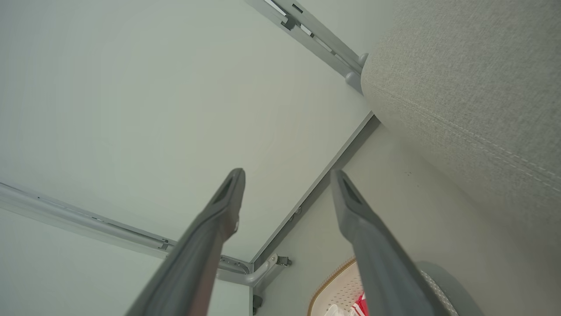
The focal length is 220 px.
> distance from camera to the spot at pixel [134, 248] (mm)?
approximately 803 millimeters
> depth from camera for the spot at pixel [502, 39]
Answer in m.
approximately 0.184 meters
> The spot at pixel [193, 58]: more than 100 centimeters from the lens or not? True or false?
false
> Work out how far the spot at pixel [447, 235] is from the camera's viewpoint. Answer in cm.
approximately 46.1 centimeters
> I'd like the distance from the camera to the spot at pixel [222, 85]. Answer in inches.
approximately 27.0 inches
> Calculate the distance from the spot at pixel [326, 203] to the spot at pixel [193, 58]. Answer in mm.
approximately 709 millimeters
